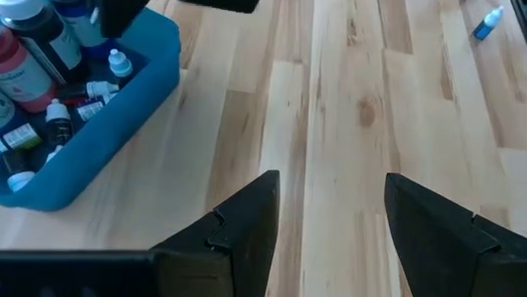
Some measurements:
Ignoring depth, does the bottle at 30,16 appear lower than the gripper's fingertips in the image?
no
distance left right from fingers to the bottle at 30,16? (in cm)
left: 22.5 cm
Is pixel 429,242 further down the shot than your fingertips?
yes
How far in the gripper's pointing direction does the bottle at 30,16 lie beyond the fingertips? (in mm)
162 mm
